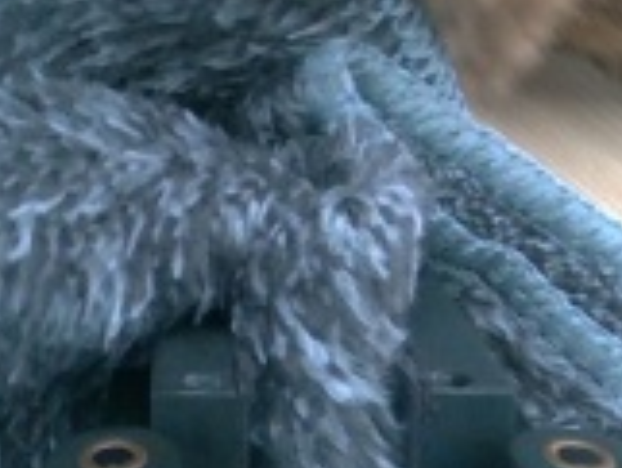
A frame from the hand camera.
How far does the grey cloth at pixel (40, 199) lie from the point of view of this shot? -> 8.4 cm
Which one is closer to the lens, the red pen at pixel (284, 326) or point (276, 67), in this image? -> can't see any red pen
